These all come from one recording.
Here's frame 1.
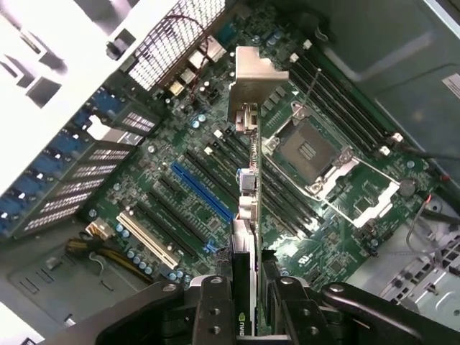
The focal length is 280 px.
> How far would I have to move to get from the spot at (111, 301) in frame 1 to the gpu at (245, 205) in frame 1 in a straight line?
Approx. 7.5 inches
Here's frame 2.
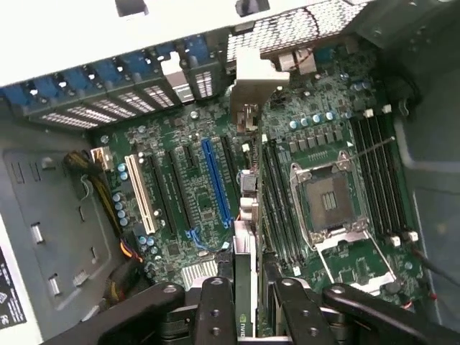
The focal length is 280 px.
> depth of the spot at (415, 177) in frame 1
Approx. 12.8 inches
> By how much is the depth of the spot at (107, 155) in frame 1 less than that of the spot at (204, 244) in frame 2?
2.1 inches
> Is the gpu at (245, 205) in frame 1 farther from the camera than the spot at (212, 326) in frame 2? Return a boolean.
True
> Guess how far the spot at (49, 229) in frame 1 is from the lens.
Approx. 10.7 inches
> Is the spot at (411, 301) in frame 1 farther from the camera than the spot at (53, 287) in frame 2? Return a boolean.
True
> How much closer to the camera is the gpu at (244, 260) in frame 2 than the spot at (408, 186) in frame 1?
7.2 inches
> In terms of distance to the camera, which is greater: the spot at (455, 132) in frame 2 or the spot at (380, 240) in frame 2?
The spot at (380, 240) in frame 2
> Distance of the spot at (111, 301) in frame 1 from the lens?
Approx. 10.2 inches
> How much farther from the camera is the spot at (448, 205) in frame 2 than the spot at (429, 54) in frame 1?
2.2 inches
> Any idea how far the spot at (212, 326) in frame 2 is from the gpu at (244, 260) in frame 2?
Approx. 2.5 inches
